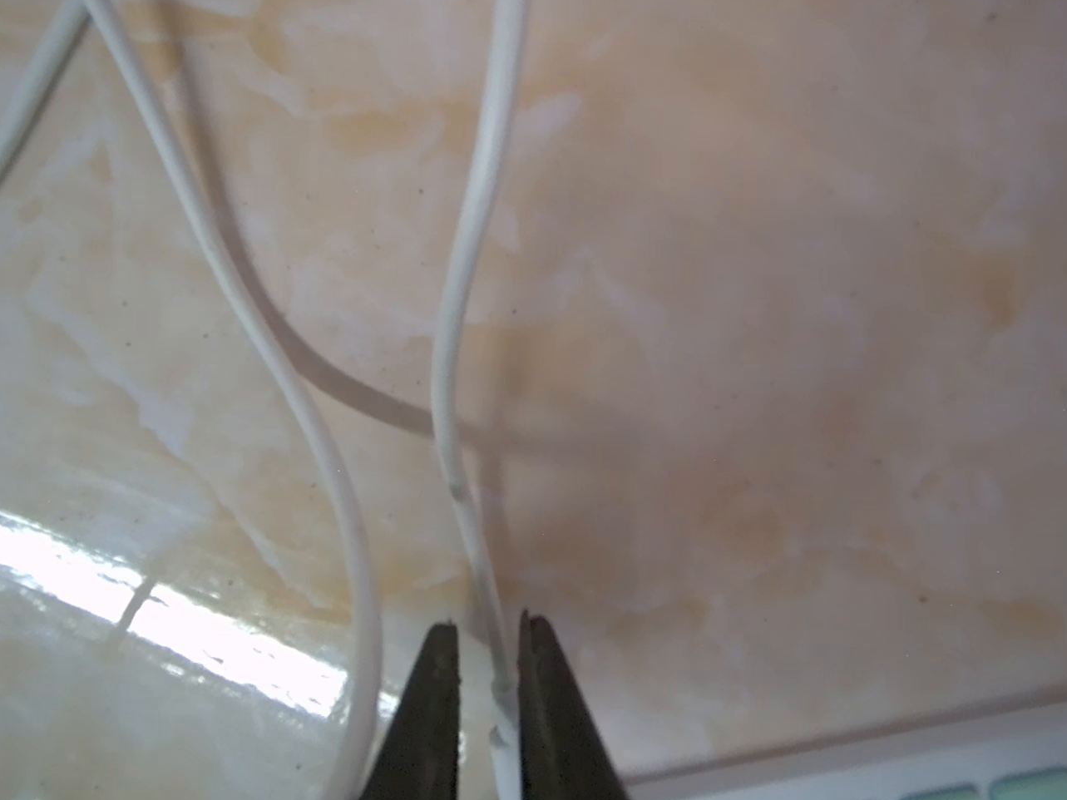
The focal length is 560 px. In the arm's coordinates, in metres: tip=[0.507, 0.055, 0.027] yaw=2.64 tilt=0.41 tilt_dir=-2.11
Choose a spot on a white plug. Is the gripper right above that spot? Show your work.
White plug: at (505, 757)
Spot straight below the gripper: (487, 625)
Offset right in the picture ≈ 0.003 m
Offset up in the picture ≈ -0.024 m
Picture right, in the arm's axes = (cos(yaw), sin(yaw)) = (cos(2.64), sin(2.64)) = (-0.877, 0.481)
Picture up, in the arm's axes = (-sin(yaw), cos(yaw)) = (-0.481, -0.877)
Move = offset right × picture right + offset up × picture up = 0.003 × (-0.877, 0.481) + (-0.024) × (-0.481, -0.877) = (0.009, 0.022) m
Goal = tip + move = (0.507, 0.055) + (0.009, 0.022) = (0.516, 0.077) m
Length of the move = √(0.009² + 0.022²) = 0.024 m
Lined up (within 0.02 m)? 0.024 ≥ 0.02, so no
